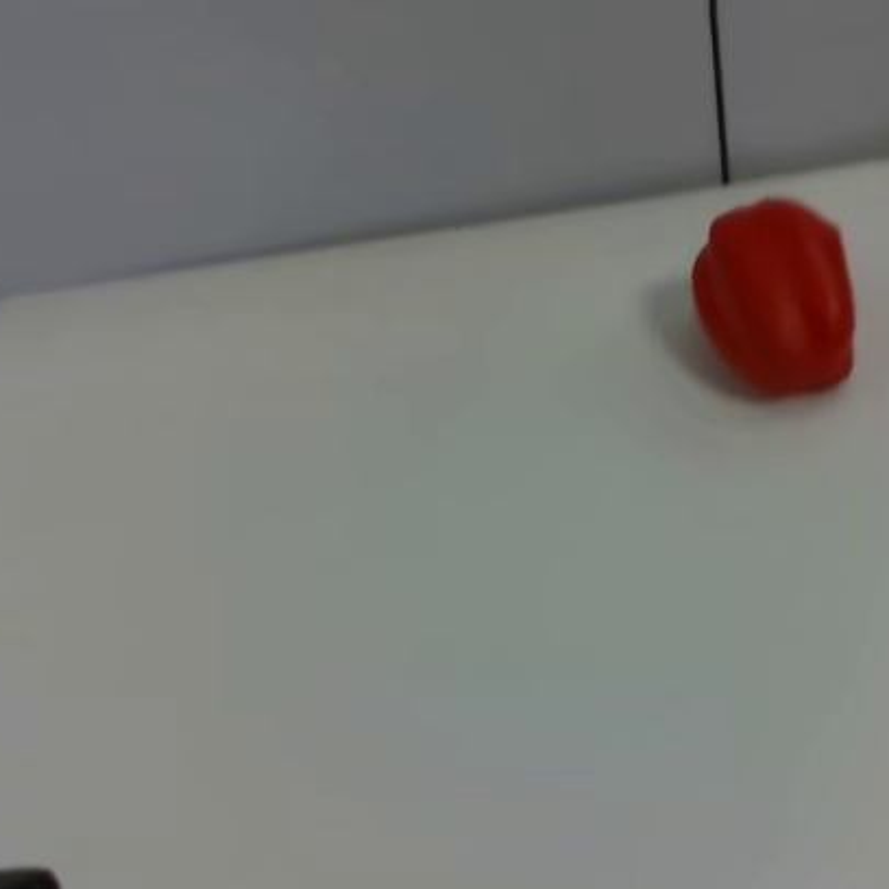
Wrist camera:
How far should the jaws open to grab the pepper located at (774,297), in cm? 6.4 cm
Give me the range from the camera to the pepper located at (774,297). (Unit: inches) 21.1 in
